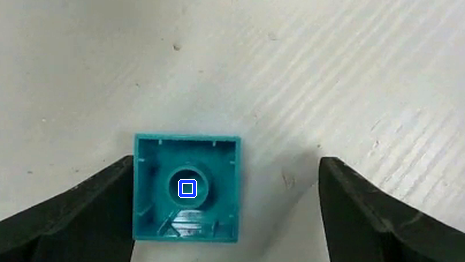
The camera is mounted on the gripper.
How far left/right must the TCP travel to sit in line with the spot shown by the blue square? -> Left by 1.5 centimeters.
